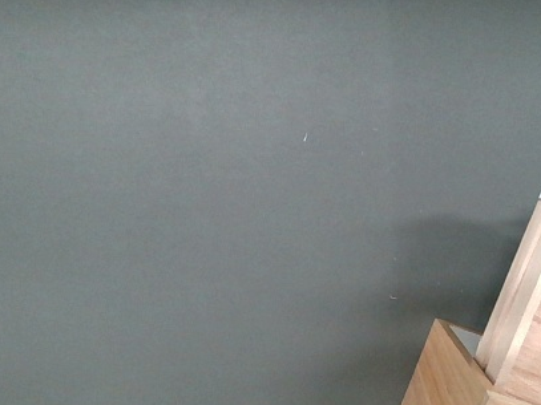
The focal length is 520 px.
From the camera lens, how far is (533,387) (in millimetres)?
442

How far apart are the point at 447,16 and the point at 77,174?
0.45 meters

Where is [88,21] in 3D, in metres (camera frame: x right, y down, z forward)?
(-0.196, -0.195, 0.599)

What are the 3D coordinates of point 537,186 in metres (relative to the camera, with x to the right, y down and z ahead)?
(0.297, -0.018, 0.552)

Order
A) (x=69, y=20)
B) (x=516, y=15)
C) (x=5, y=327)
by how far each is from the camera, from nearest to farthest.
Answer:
1. (x=516, y=15)
2. (x=69, y=20)
3. (x=5, y=327)

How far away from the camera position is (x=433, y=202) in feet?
1.86

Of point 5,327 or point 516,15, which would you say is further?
point 5,327

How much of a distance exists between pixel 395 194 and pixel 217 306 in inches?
9.60

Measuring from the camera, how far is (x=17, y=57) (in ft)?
2.01

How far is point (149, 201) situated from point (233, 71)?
0.17 meters

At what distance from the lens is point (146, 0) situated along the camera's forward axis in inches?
23.22

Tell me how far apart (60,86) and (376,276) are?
0.41 metres

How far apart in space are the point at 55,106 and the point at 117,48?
0.319 ft

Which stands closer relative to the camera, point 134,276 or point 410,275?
point 410,275

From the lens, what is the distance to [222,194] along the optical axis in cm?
59.6

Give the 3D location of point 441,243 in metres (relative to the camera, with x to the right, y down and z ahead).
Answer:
(0.195, 0.047, 0.569)

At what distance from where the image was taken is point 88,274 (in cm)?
62.3

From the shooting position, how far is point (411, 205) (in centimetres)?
57.0

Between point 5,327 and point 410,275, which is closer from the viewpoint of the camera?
point 410,275

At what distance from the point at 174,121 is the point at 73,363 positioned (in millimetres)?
318

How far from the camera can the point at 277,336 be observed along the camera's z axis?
601 mm

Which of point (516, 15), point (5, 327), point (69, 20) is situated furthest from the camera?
point (5, 327)

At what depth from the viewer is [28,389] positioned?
64.5cm
